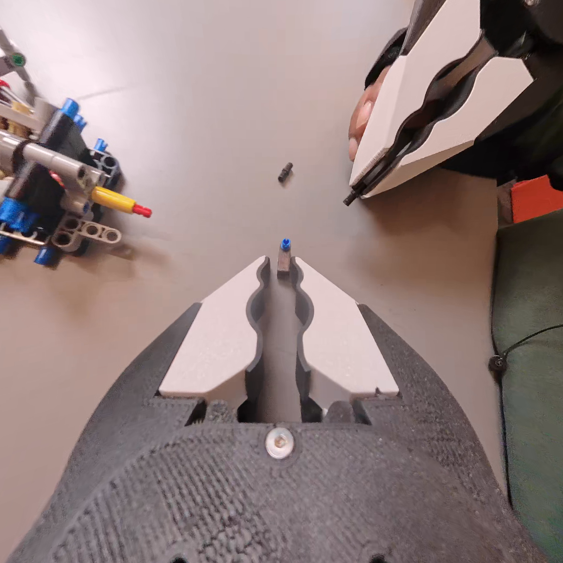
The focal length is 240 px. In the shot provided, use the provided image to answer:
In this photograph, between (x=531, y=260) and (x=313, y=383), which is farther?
(x=531, y=260)

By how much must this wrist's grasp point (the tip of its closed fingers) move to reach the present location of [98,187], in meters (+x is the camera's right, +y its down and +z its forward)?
(-0.083, -0.028, -0.045)

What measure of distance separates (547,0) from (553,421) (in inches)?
10.66

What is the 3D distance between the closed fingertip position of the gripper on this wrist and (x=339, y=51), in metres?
0.223

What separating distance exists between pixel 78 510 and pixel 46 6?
0.236 meters

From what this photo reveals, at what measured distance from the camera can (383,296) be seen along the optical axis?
191 millimetres

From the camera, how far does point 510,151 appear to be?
260 millimetres

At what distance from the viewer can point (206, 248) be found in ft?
0.473

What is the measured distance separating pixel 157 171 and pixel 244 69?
0.367ft

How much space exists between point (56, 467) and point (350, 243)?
207 mm

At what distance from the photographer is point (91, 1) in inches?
5.64

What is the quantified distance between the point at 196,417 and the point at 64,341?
9.5 centimetres

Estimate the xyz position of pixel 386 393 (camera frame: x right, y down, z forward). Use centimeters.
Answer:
(2.8, 3.0, 6.4)

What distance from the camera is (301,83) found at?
198 mm

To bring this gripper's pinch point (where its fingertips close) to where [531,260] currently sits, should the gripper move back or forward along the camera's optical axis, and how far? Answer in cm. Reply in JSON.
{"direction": "forward", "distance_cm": 8.4}

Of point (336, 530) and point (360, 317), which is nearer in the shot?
point (336, 530)

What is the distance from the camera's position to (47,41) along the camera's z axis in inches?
5.13

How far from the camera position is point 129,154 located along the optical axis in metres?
0.137

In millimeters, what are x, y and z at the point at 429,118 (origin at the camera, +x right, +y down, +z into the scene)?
(110, -122, 176)

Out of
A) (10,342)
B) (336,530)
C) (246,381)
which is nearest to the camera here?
(336,530)

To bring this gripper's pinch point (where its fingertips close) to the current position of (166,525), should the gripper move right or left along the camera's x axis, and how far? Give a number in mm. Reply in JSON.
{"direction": "left", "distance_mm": 19}

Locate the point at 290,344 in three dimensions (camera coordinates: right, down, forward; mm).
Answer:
(6, 41, 154)

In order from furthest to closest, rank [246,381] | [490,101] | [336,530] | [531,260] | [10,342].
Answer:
[531,260] → [490,101] → [10,342] → [246,381] → [336,530]

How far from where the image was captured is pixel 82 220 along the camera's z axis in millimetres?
109

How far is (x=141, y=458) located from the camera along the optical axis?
0.156ft

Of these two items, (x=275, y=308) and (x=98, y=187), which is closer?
(x=98, y=187)

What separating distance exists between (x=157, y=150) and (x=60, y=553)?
166 millimetres
